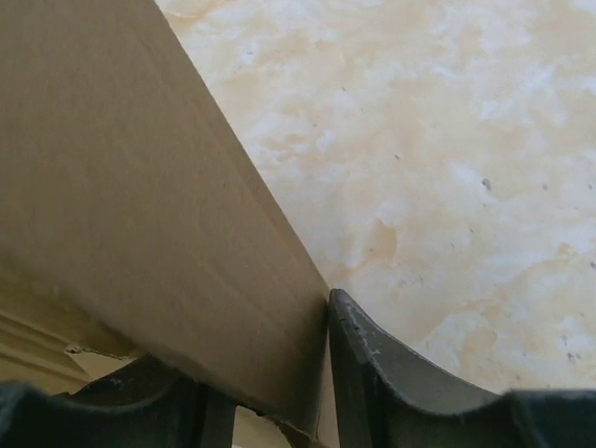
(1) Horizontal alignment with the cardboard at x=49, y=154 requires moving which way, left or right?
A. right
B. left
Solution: B.
